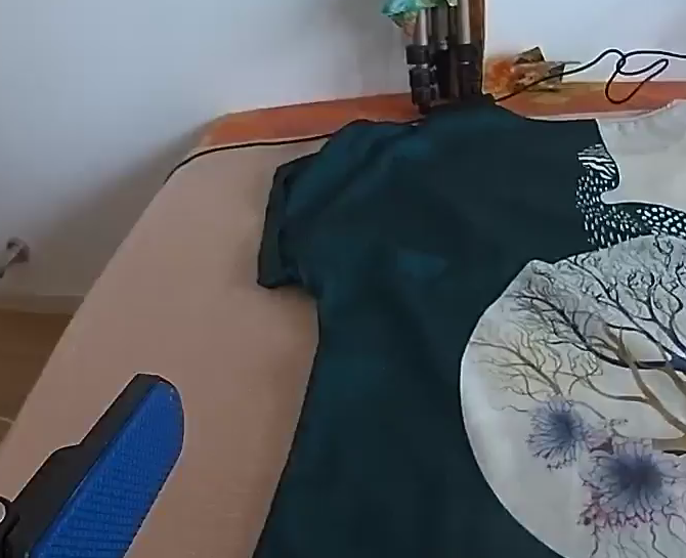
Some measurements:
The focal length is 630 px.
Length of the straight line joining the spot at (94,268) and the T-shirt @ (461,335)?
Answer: The direct distance between the spot at (94,268) and the T-shirt @ (461,335) works out to 750 millimeters.
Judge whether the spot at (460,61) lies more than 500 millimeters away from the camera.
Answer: Yes.
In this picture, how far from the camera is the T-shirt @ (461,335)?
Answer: Looking through the camera, the T-shirt @ (461,335) is about 374 millimeters away.
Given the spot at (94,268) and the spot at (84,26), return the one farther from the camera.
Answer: Checking the spot at (94,268) against the spot at (84,26), the farther from the camera turns out to be the spot at (94,268).
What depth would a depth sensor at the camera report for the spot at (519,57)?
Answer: The distance from the camera to the spot at (519,57) is 644 millimeters.
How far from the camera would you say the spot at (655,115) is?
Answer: Along the camera's viewing axis, the spot at (655,115) is 556 millimeters out.
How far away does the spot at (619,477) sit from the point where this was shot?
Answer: From the viewpoint of this photo, the spot at (619,477) is 276 millimeters away.
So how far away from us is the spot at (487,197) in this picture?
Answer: The spot at (487,197) is at a depth of 480 millimeters.
